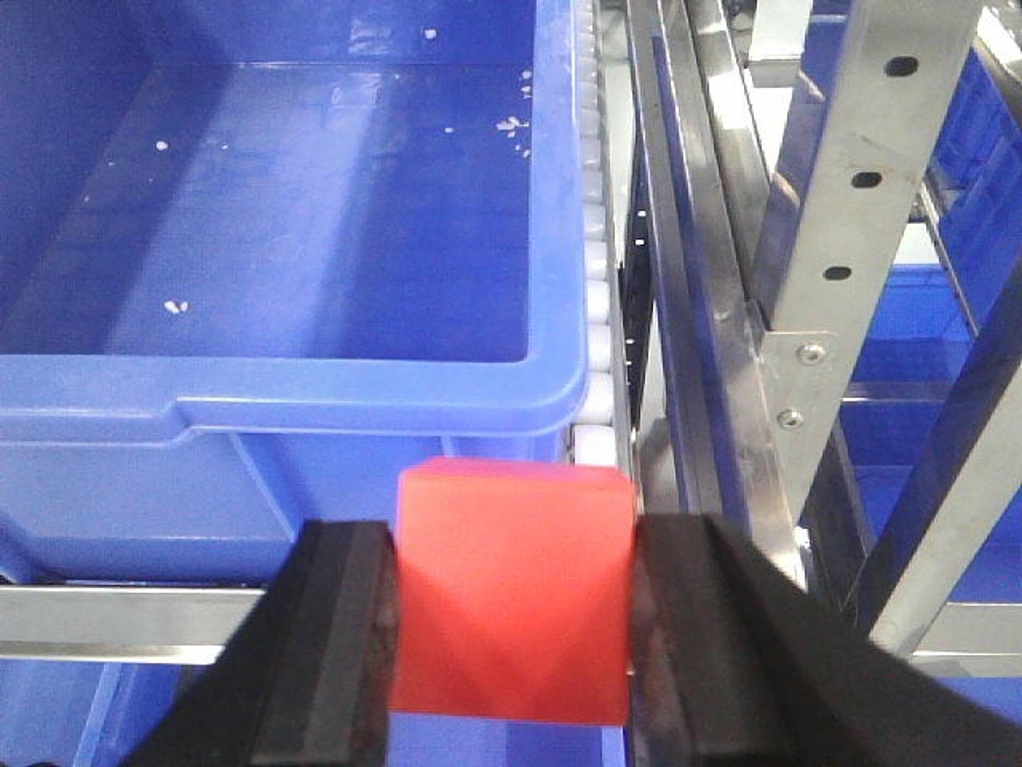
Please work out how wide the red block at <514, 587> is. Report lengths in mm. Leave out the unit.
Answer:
32
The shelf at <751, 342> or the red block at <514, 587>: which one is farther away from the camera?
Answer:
shelf
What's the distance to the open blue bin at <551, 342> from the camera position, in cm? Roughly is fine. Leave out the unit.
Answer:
24
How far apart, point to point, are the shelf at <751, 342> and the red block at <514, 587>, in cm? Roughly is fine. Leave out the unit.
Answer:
34
